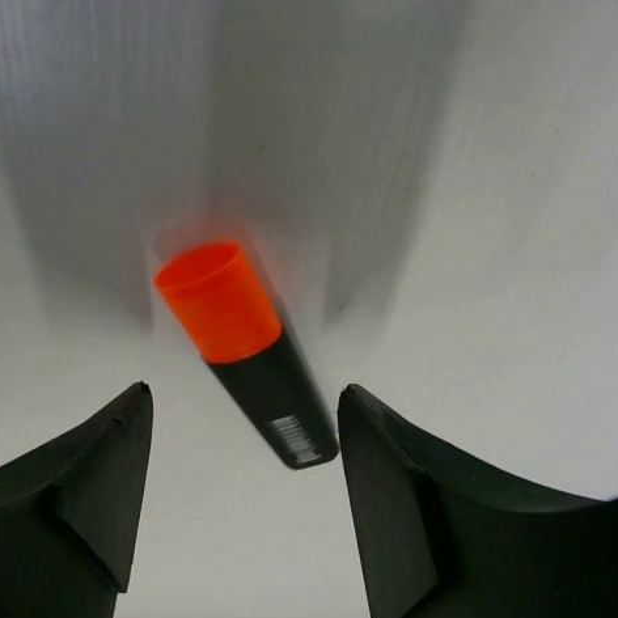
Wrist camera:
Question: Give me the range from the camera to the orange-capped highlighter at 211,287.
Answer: Roughly 5.4 inches

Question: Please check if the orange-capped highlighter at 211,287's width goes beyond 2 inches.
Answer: No

